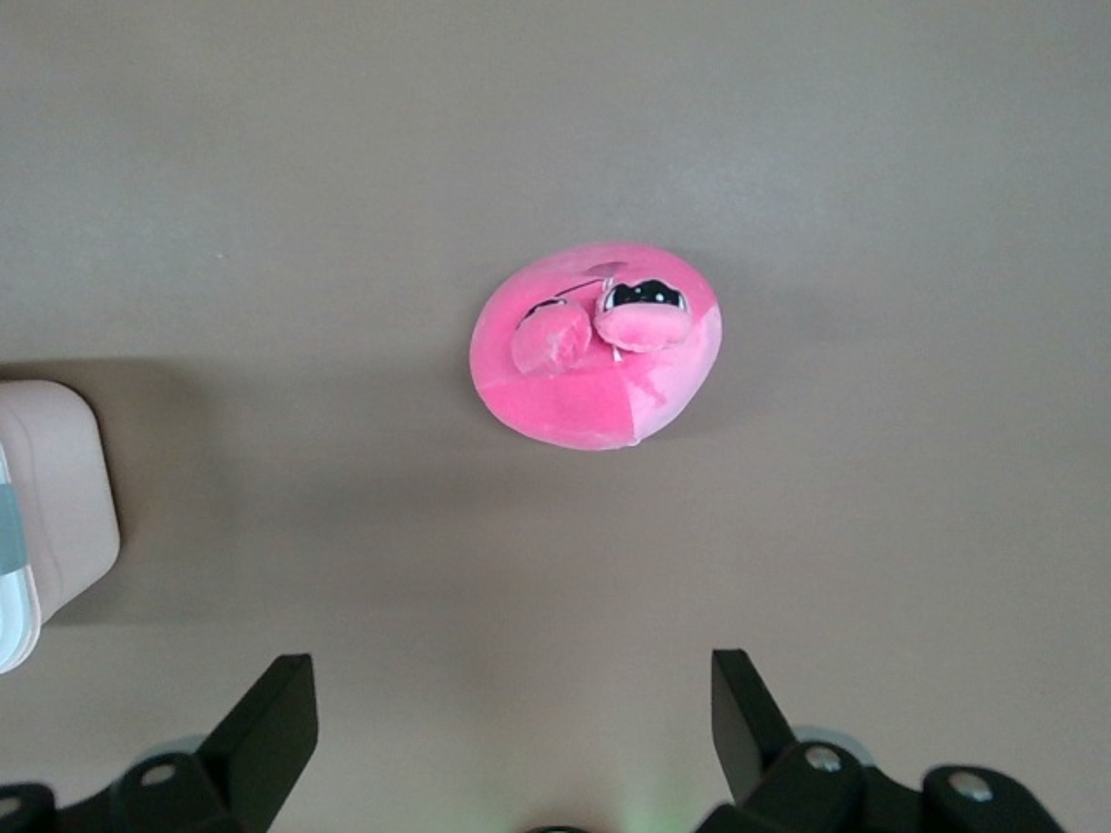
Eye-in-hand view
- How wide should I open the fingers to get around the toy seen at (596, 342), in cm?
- Roughly 17.9 centimeters.
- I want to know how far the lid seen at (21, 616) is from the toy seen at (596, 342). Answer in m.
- Roughly 0.471 meters.
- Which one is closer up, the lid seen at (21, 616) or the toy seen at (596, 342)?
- The toy.
